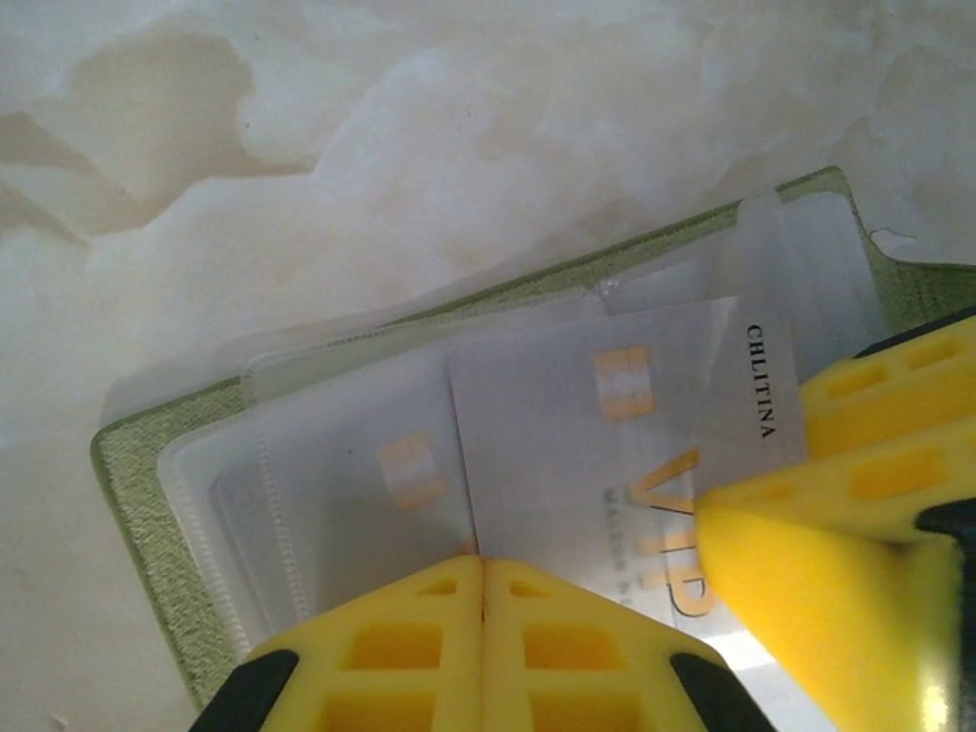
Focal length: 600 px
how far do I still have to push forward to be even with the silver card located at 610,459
11 mm
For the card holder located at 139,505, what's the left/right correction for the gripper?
Left by 49 mm
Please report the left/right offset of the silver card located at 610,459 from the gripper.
Right by 20 mm
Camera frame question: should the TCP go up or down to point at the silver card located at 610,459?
Up
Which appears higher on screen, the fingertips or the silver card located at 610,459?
The silver card located at 610,459
